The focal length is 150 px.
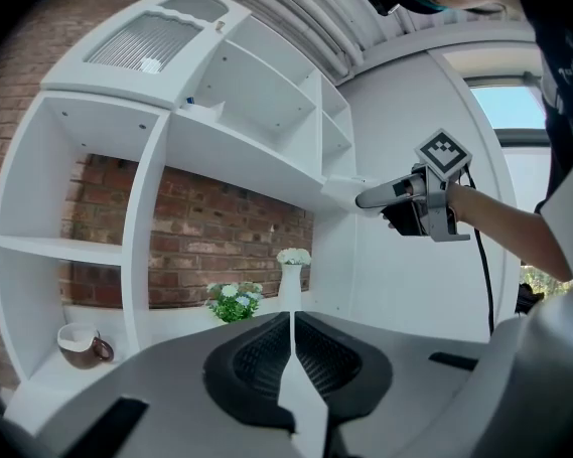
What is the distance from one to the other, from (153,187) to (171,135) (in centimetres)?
11.7

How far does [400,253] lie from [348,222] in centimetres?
31.0

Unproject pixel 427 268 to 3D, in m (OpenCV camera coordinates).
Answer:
(0.695, 0.184, 0.569)

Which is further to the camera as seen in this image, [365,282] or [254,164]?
[365,282]

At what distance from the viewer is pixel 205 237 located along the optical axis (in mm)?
509

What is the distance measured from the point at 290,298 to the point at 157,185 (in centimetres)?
53.6

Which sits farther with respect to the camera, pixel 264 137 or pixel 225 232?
pixel 264 137

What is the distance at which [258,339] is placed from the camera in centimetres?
6.7

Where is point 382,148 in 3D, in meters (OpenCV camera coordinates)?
(0.644, -0.559, 0.872)

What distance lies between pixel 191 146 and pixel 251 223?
0.389 m

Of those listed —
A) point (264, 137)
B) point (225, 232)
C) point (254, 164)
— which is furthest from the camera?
point (264, 137)

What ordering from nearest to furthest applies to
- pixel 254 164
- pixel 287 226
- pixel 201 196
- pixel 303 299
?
pixel 254 164 < pixel 201 196 < pixel 303 299 < pixel 287 226

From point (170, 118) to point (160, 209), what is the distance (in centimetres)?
31.4

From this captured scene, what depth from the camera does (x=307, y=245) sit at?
0.889 m

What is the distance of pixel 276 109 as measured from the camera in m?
0.512

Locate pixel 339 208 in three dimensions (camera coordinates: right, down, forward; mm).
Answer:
(251, -97, 691)

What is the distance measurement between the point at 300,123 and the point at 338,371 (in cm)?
68.9

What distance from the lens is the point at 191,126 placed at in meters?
0.236

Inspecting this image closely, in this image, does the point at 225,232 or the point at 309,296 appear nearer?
the point at 225,232

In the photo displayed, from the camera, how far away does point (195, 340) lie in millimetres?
59

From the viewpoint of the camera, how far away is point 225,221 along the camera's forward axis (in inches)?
22.11

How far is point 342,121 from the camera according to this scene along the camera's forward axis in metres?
0.727

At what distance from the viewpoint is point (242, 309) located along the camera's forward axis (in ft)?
1.177
